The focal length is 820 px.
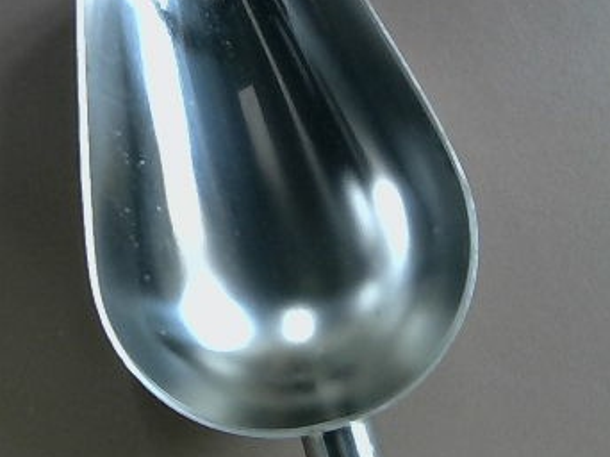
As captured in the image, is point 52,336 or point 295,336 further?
point 52,336

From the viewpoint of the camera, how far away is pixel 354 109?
9.10 inches

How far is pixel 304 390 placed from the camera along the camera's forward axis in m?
0.220

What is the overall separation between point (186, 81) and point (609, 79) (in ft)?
0.423

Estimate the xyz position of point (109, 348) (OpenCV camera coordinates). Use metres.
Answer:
(-0.060, 0.037, 0.252)

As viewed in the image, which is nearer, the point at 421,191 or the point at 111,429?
the point at 421,191

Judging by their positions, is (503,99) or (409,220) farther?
(503,99)

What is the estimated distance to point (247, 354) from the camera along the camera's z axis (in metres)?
0.225

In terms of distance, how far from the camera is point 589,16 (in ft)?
0.838

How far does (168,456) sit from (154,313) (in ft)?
0.188

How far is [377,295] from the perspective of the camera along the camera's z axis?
0.232 m

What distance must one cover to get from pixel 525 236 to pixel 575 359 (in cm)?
4.0

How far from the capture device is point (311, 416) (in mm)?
212

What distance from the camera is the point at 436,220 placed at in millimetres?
229

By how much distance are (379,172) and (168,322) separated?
0.071 metres

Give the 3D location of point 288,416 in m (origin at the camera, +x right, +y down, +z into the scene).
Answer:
(-0.004, 0.047, 0.211)

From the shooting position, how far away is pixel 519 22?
255 mm

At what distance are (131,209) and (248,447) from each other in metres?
0.083

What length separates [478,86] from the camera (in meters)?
0.254

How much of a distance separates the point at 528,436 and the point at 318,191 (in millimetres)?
100

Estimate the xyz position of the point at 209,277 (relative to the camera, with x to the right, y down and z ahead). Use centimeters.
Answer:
(-2.7, 1.4, 22.9)
